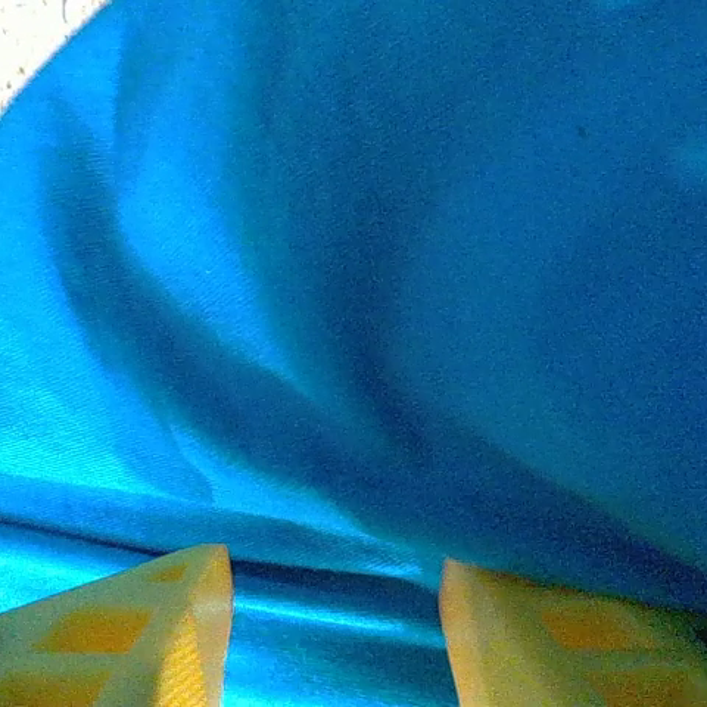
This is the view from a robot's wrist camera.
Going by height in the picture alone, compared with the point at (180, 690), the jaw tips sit higher.
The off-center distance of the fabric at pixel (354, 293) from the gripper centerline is 2 mm right.
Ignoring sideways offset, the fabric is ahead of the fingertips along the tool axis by 17 mm.
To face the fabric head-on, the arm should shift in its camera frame up.
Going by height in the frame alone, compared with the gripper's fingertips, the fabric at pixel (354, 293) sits higher.
